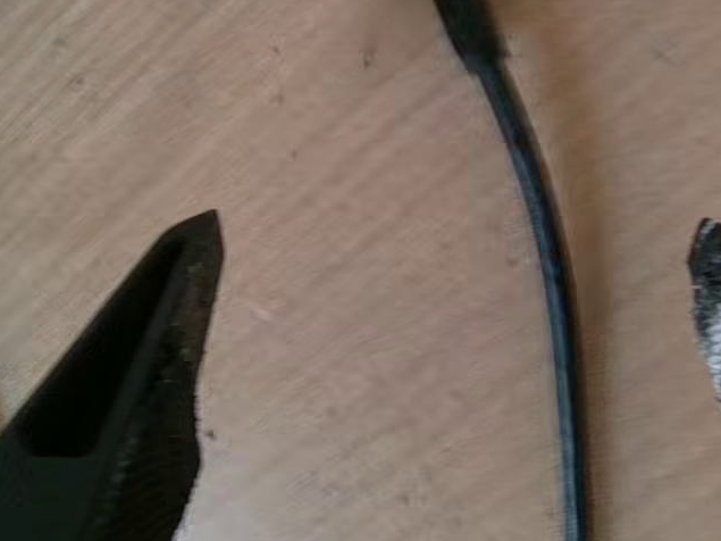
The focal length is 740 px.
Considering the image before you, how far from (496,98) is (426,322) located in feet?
0.147

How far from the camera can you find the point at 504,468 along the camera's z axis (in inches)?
5.91

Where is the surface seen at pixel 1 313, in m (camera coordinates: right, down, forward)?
(-0.080, 0.010, 0.169)

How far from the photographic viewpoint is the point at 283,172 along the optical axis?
0.148 m

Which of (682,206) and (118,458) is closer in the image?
(118,458)

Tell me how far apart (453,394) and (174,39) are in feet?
0.295

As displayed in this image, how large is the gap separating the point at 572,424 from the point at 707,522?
0.116 feet

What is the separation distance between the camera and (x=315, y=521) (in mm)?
161

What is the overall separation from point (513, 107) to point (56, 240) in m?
0.100

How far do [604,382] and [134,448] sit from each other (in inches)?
3.94

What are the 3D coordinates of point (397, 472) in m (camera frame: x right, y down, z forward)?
(0.008, 0.042, 0.154)

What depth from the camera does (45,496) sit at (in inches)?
2.68

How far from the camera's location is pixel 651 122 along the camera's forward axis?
13.2 centimetres

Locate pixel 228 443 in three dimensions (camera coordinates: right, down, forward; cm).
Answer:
(-2.8, 3.7, 16.2)

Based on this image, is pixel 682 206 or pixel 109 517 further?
pixel 682 206

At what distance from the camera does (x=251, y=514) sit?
164mm

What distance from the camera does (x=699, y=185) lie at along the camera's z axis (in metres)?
0.133

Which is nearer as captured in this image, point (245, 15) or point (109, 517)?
point (109, 517)

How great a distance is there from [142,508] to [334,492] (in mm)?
85

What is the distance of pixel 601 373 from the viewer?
0.145m

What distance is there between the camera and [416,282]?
145 millimetres
